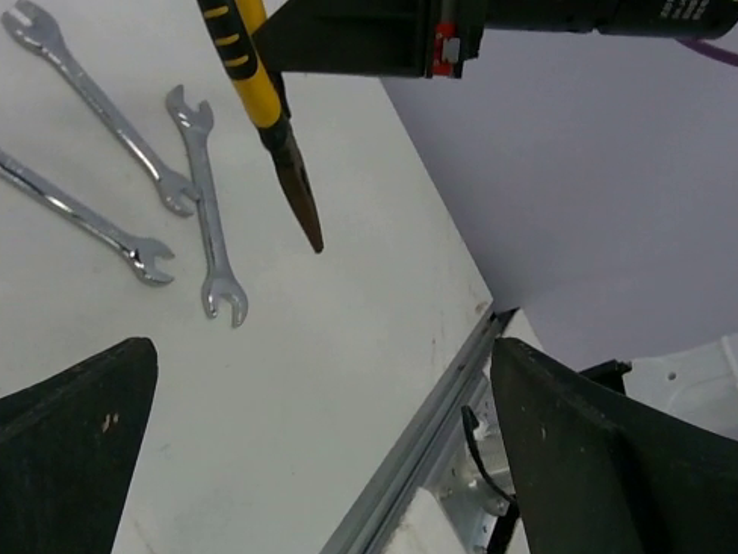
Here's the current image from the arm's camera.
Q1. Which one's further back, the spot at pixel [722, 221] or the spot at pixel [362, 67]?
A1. I'd go with the spot at pixel [722, 221].

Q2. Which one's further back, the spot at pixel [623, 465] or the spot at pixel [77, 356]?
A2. I'd go with the spot at pixel [77, 356].

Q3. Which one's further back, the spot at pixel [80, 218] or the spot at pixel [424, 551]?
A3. I'd go with the spot at pixel [424, 551].

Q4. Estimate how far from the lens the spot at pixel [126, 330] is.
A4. Maybe 0.317 m.

